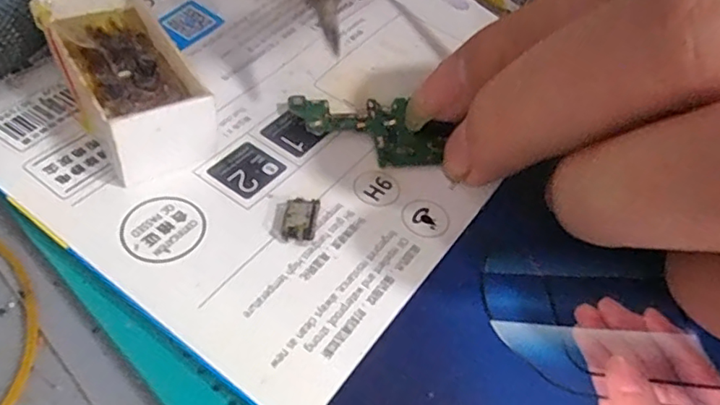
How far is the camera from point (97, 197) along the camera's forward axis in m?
0.111

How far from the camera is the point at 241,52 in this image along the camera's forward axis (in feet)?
0.477

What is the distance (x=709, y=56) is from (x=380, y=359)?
66 millimetres

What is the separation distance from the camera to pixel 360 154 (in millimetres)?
128

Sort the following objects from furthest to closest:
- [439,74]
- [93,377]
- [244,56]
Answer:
[244,56], [439,74], [93,377]

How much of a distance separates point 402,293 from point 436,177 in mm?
33

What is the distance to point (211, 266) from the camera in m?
0.104

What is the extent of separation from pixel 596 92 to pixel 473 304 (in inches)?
1.72

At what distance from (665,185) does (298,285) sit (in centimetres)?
6.2

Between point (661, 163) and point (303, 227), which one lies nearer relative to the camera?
point (661, 163)

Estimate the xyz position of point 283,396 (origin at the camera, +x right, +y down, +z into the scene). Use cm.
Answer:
(-1.2, 3.1, 9.0)

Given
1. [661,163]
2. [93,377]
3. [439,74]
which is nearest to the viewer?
[661,163]

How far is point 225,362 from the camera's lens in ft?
0.307

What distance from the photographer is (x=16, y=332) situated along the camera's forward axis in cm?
10.5

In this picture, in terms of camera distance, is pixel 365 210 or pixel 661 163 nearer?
pixel 661 163

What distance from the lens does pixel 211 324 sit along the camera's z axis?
97mm

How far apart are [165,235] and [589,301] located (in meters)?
0.083

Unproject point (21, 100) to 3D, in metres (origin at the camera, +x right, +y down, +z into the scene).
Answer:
(-0.076, -0.023, 0.125)

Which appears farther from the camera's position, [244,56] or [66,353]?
[244,56]

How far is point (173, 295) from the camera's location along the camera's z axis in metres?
0.099

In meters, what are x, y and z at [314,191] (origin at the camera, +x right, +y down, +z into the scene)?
(-0.010, -0.002, 0.119)

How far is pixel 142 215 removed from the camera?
10.9 centimetres
